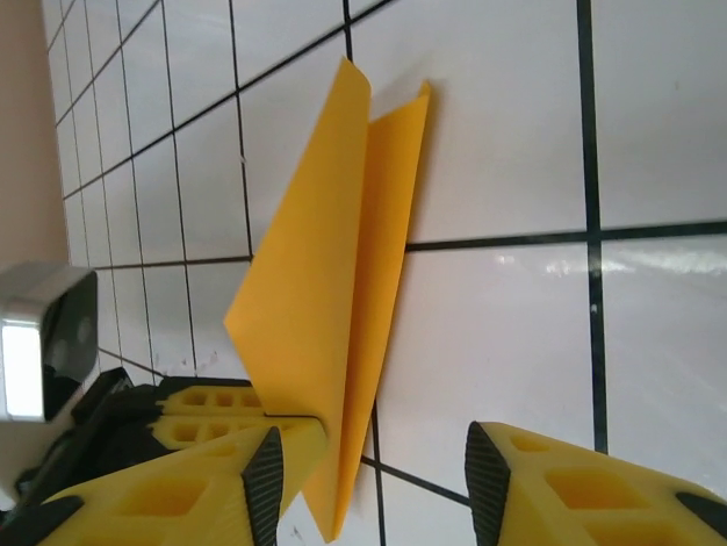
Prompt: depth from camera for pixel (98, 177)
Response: I'd say 50.9 cm.

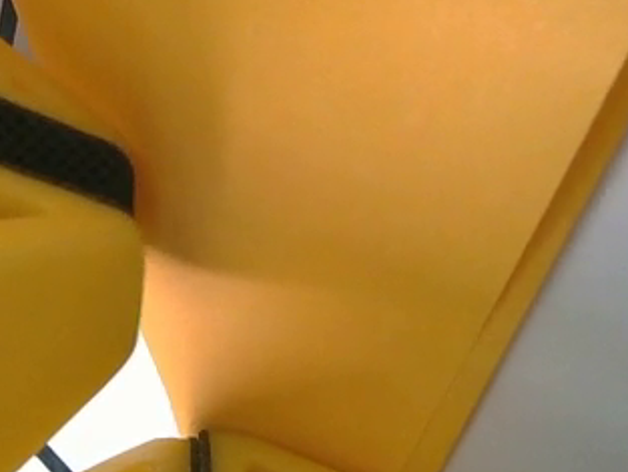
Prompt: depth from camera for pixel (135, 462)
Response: I'd say 8.1 cm.

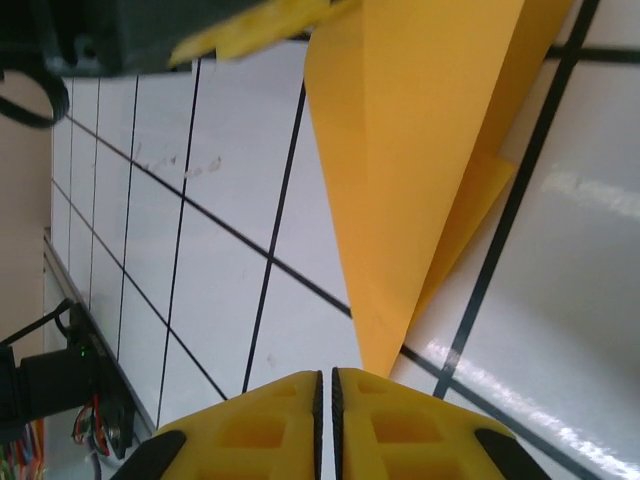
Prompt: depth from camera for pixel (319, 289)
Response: I'd say 17.1 cm.

